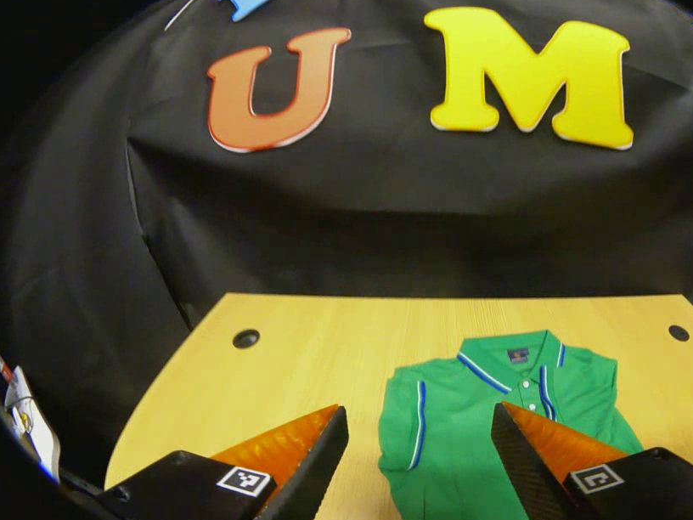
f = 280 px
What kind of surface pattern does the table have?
A light wood grain
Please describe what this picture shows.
A two-fingered gripper with orange pads is positioned over a garment on a table, with large colourful letters mounted on a black backdrop behind it.
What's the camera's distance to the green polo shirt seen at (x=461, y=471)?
Approx. 0.174 meters
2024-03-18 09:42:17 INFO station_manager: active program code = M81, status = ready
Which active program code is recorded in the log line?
M81
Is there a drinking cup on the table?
No, there is not.
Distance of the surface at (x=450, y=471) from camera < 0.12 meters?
Nope
